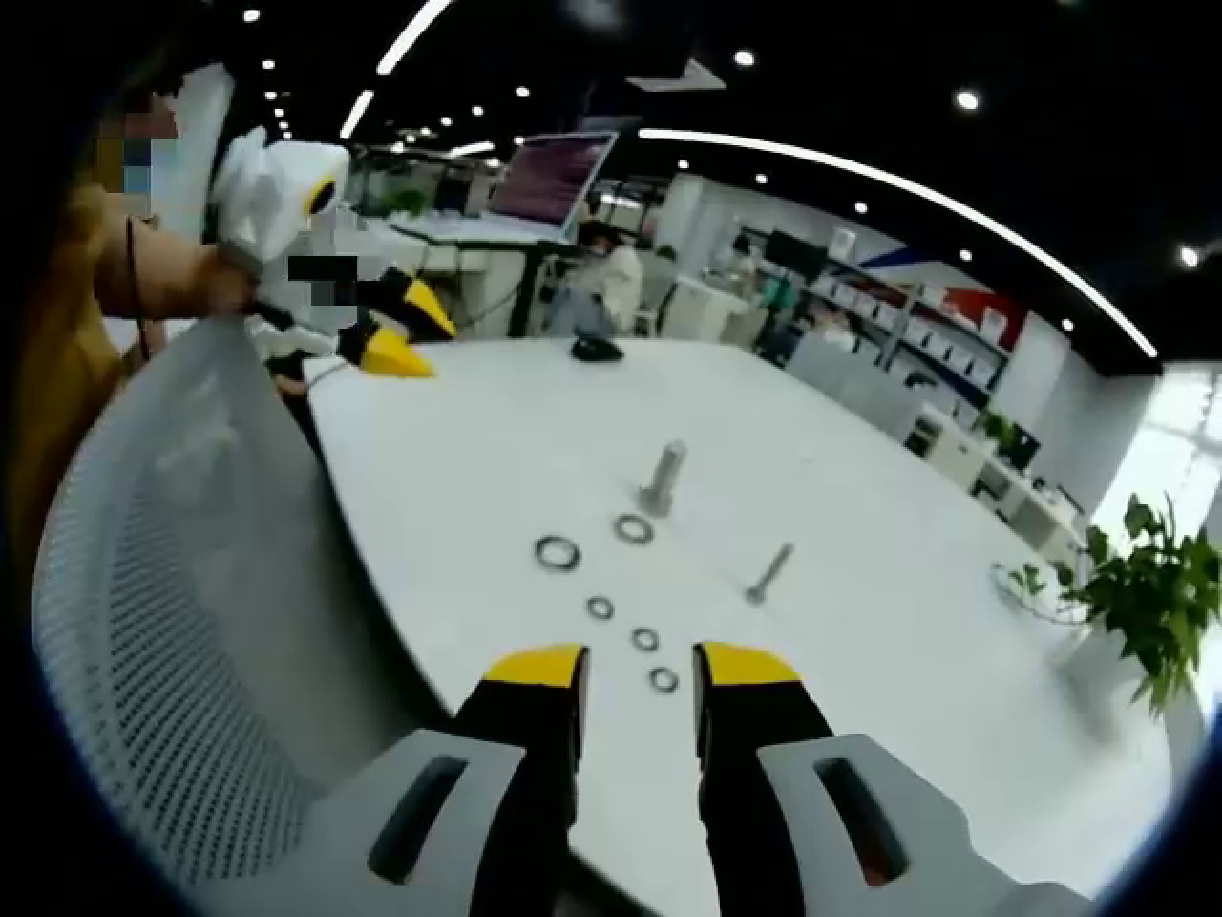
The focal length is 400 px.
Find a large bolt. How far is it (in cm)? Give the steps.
Pixel: (655, 497)
Opposite edges: (651, 514), (670, 443)
Apparent size = √((670 - 651)² + (514 - 443)²) = 73 px
Real size ≈ 6.7 cm
Depth = focal length × real size / apparent size = 400 × 6.7 / 73 = 36.7 cm
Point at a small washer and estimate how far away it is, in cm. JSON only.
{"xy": [634, 530], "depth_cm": 33.5}
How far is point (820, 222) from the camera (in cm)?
431.8
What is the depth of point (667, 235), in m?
5.004
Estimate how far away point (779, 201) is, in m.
4.448
